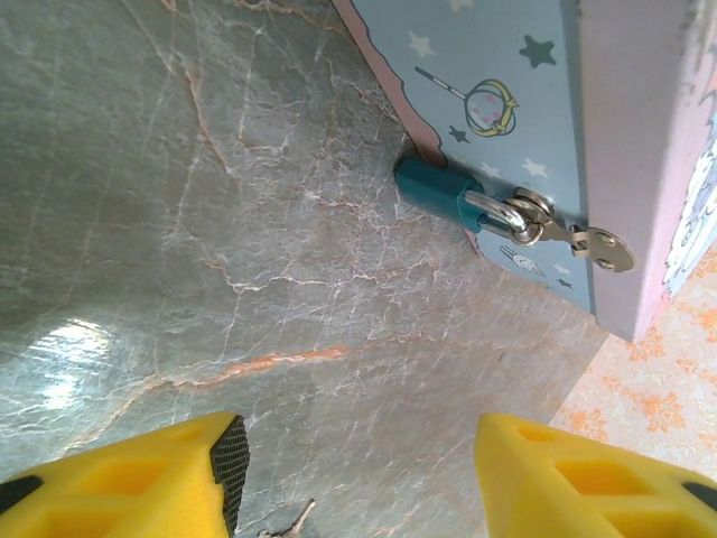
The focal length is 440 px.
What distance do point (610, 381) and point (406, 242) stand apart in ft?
1.97

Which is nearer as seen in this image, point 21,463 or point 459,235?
point 21,463

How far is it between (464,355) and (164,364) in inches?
7.36

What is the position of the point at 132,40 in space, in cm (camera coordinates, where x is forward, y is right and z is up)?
(7.8, -3.9, 4.1)

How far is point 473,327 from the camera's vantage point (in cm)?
24.9

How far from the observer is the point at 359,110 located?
12.0 centimetres

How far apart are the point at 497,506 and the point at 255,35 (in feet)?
0.34

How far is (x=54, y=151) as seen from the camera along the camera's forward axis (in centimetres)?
7.8

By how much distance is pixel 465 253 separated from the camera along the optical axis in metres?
0.20

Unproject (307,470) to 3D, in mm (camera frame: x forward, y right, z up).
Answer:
(196, -20, -89)

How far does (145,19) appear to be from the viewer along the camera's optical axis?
0.255 ft

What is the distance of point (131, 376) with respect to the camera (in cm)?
11.0

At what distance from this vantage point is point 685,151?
7.3 cm

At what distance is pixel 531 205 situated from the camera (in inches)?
4.54

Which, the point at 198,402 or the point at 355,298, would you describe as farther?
the point at 355,298

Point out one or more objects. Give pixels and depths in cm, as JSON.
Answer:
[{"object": "pale blue tin", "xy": [504, 67], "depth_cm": 8.0}, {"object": "padlock", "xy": [441, 188], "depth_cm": 12.9}]

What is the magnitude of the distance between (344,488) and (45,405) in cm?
17.1

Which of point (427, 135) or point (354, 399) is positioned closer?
point (427, 135)
